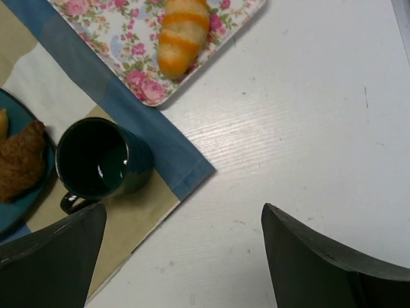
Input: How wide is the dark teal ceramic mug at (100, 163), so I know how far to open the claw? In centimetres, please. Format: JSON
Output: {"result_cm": 10.3}
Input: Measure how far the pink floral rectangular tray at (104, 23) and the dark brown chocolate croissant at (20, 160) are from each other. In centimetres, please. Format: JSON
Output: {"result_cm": 22.2}
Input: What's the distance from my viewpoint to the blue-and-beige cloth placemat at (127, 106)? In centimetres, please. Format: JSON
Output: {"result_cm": 39.7}
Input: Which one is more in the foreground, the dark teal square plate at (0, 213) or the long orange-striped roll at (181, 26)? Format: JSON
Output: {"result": "long orange-striped roll"}
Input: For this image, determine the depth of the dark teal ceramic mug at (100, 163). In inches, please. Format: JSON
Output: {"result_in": 15.7}
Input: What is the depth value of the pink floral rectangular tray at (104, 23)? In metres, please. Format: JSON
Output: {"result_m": 0.418}
